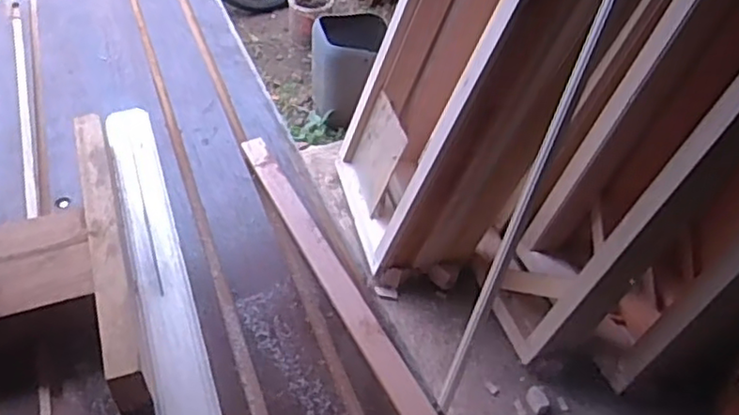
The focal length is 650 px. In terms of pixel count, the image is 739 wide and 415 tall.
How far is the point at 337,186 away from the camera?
6.185 feet

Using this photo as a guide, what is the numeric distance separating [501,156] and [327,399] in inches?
36.03

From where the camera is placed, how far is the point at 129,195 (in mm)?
736

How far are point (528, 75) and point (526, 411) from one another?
71.3 centimetres

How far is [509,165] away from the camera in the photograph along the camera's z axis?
4.654 feet

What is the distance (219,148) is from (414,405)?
40.1 centimetres

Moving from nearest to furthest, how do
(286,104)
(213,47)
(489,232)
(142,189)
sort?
(142,189) < (213,47) < (489,232) < (286,104)

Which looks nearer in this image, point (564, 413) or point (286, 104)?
point (564, 413)

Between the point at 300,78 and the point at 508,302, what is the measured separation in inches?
49.89

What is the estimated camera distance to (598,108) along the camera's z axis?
4.776 feet

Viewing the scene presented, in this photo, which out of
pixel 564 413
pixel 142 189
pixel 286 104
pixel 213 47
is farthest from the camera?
pixel 286 104

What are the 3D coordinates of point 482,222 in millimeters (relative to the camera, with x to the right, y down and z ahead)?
(261, 32, 1561)

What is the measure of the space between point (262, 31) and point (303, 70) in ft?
1.114

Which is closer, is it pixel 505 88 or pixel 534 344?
pixel 505 88

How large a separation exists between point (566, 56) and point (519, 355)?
67.0cm

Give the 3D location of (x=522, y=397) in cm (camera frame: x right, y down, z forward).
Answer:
(32.6, 40.9, 147.1)

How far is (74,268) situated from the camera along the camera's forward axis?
2.019ft

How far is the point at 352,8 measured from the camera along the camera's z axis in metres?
2.807

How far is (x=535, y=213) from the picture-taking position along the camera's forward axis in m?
1.637

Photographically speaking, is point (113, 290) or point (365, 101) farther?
point (365, 101)

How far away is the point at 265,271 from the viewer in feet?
2.248

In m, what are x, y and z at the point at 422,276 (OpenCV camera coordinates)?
(0.131, 0.174, 1.689)

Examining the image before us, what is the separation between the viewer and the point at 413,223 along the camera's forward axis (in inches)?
60.20
